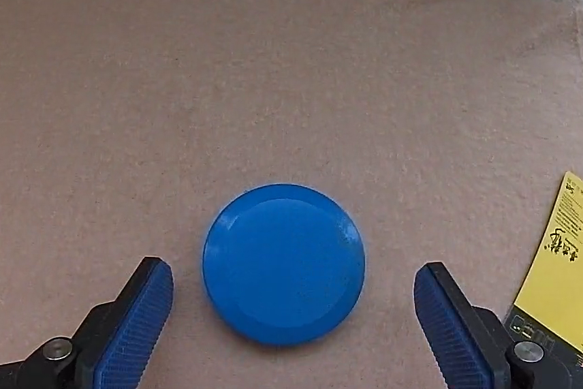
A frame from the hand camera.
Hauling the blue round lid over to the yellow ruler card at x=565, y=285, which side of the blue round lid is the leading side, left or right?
Right.
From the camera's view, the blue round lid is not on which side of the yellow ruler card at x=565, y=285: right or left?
Right.
